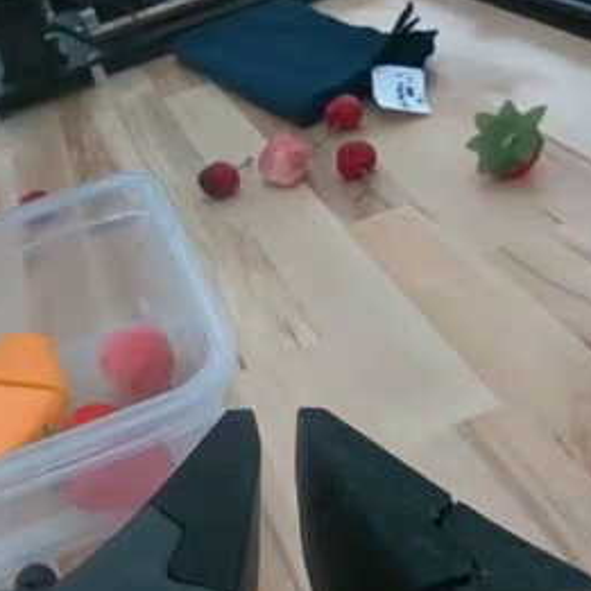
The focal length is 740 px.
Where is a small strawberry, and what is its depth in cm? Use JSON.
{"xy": [508, 143], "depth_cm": 37.4}
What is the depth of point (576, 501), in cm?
23.8
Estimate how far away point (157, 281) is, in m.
0.383
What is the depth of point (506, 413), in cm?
27.2
